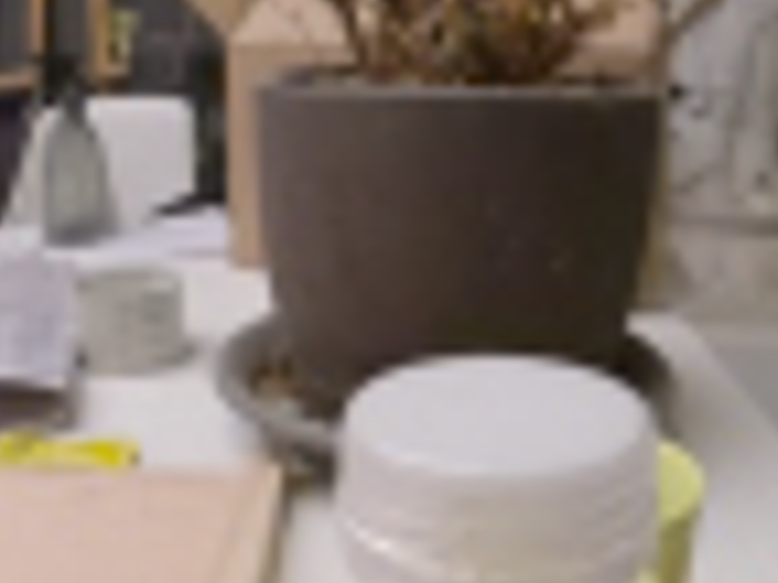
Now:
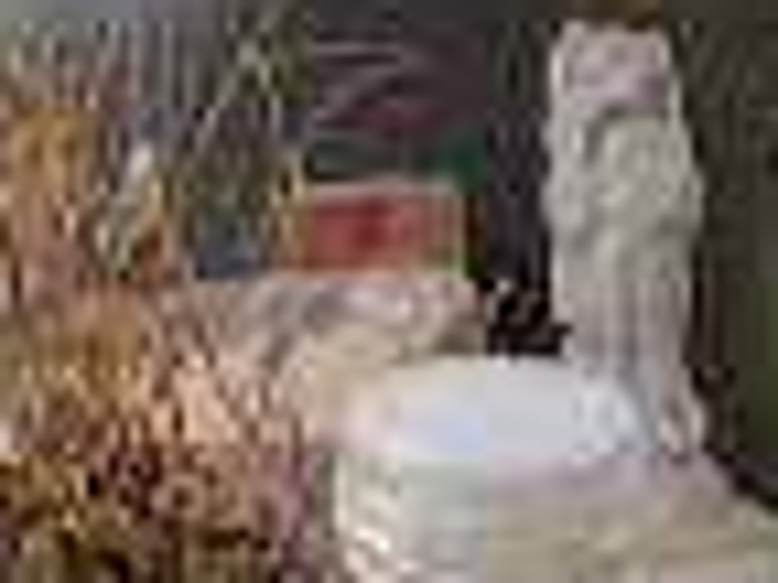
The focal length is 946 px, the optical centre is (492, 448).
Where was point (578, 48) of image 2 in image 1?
out of view
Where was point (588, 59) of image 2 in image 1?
out of view
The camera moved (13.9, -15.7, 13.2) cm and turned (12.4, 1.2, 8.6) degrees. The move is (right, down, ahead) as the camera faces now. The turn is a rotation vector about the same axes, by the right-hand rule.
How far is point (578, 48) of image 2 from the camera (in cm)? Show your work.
Same point in image 1: out of view, so can't triangulate
Depth by eye ≈ 202.9 cm
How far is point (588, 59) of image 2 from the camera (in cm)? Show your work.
Same point in image 1: out of view, so can't triangulate
Depth by eye ≈ 201.8 cm
